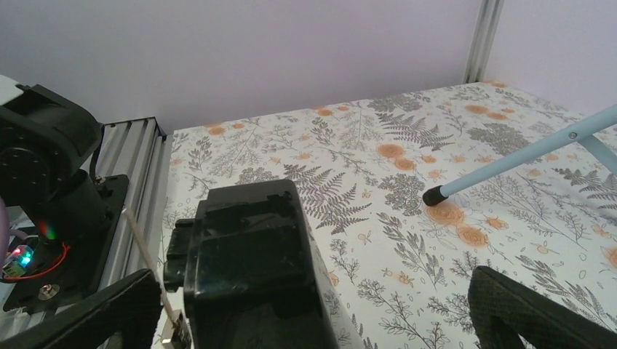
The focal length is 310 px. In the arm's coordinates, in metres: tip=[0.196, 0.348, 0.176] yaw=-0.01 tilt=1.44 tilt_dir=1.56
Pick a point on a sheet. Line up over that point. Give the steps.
Sheet: at (365, 152)
Where the gripper would land: (316, 288)
Error right in the picture ≈ 0.069 m
Error up in the picture ≈ 0.362 m
Picture right, in the arm's axes = (cos(yaw), sin(yaw)) = (cos(-0.01), sin(-0.01)) = (1.000, -0.010)
Picture up, in the arm's axes = (-sin(yaw), cos(yaw)) = (0.010, 1.000)
Move = error right * picture right + error up * picture up = 0.069 * (1.000, -0.010) + 0.362 * (0.010, 1.000) = (0.073, 0.361) m
Target = tip + move = (0.196, 0.348) + (0.073, 0.361) = (0.269, 0.709) m
Distance to move = sqrt(0.073^2 + 0.361^2) = 0.368 m
Lined up already (within 0.02 m)? 0.368 >= 0.02, so no
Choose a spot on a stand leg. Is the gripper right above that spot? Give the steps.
Stand leg: at (600, 120)
Where the gripper would land: (316, 288)
Error right in the picture ≈ 0.210 m
Error up in the picture ≈ 0.161 m
Picture right, in the arm's axes = (cos(yaw), sin(yaw)) = (cos(-0.01), sin(-0.01)) = (1.000, -0.010)
Picture up, in the arm's axes = (-sin(yaw), cos(yaw)) = (0.010, 1.000)
Move = error right * picture right + error up * picture up = 0.210 * (1.000, -0.010) + 0.161 * (0.010, 1.000) = (0.212, 0.159) m
Target = tip + move = (0.196, 0.348) + (0.212, 0.159) = (0.408, 0.507) m
Distance to move = sqrt(0.212^2 + 0.159^2) = 0.265 m
Lined up (within 0.02 m)? 0.265 >= 0.02, so no
